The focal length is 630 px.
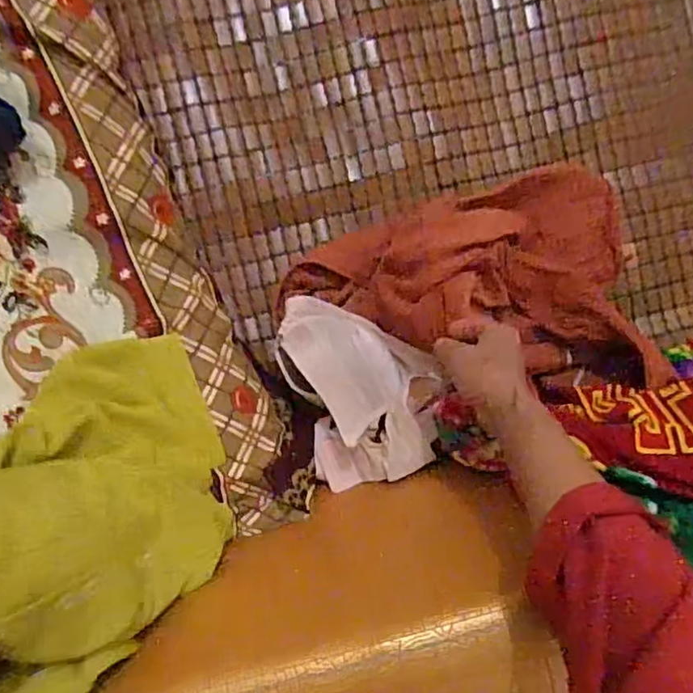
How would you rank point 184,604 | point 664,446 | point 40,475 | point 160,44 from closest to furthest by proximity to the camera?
point 40,475, point 184,604, point 664,446, point 160,44

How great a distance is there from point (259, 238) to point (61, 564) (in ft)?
1.426

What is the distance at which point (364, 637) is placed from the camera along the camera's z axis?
18.50 inches

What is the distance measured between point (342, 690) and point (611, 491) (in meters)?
0.223

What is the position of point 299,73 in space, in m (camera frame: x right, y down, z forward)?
(-0.053, -0.290, 0.750)

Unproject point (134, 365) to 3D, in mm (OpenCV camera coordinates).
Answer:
(-187, 20, 552)

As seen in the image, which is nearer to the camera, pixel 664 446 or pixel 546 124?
pixel 664 446

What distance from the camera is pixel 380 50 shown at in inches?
29.82

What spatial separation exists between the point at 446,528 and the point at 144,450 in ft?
0.895

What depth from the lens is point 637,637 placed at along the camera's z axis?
28.9 centimetres

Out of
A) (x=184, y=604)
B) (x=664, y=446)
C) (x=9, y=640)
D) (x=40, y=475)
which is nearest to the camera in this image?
(x=9, y=640)

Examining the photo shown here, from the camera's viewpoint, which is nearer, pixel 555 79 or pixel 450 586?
pixel 450 586

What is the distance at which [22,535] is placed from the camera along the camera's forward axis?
353 millimetres

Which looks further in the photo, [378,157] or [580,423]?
[378,157]

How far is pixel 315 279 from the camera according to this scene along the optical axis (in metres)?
0.686

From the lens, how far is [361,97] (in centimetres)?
75.0

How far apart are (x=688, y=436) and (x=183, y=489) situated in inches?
17.72

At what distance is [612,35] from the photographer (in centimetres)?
77.8

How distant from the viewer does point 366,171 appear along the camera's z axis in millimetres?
739

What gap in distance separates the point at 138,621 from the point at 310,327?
0.314m

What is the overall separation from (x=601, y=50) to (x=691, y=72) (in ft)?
0.362

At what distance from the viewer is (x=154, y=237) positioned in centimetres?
60.6

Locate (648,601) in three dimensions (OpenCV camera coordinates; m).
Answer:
(0.151, 0.128, 0.298)
